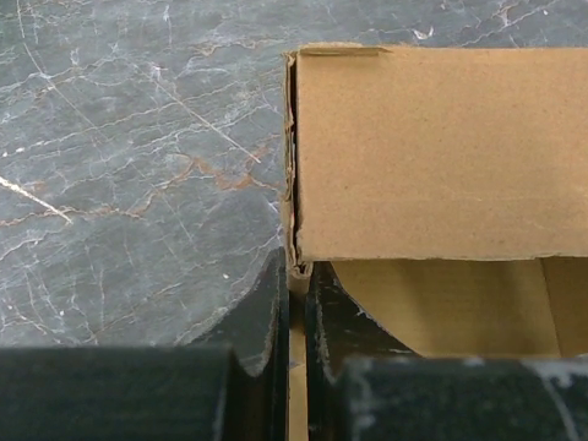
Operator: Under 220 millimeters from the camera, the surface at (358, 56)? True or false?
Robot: true
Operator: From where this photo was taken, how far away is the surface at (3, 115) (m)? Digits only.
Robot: 0.242
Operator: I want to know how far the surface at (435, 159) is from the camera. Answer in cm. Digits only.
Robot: 10.7
